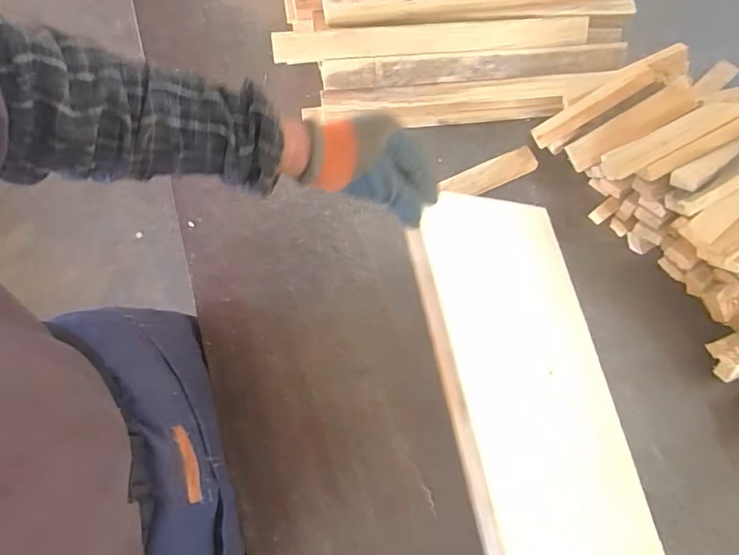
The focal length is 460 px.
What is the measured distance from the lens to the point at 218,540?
0.418 meters

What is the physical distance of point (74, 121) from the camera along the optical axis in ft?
1.091

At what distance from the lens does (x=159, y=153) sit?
0.387m

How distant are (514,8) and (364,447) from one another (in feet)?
2.048

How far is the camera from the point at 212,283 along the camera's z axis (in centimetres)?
61.3

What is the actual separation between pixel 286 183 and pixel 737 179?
55.8 cm

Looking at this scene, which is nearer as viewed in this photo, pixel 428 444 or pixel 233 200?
pixel 428 444

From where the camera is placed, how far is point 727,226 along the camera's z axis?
53.5 cm

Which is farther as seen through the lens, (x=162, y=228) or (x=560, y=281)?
(x=162, y=228)

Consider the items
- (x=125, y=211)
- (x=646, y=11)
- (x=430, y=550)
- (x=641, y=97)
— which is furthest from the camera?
(x=125, y=211)

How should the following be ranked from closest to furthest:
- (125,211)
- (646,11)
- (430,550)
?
(430,550) → (646,11) → (125,211)

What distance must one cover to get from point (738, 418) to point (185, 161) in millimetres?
686

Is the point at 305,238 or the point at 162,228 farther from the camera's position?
the point at 162,228

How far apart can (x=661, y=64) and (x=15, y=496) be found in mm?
779

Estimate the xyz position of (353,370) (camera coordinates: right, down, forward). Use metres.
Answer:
(-0.019, 0.114, 0.570)

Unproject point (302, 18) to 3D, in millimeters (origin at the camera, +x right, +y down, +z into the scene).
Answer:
(-99, -382, 682)

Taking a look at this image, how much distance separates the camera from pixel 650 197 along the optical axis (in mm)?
570

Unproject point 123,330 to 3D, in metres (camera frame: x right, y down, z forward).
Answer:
(-0.230, 0.049, 0.430)

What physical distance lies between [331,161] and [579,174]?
40.6 centimetres

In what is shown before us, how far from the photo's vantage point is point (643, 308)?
609 millimetres

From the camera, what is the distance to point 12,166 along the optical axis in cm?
34.3

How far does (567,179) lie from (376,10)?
1.155 feet

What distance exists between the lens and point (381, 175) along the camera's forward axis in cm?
43.6
